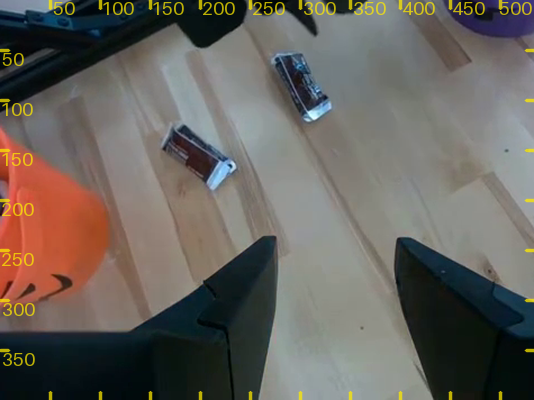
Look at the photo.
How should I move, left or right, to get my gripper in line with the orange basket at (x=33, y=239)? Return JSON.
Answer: {"answer": "left"}
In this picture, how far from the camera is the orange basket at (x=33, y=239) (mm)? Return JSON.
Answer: {"answer_mm": 232}
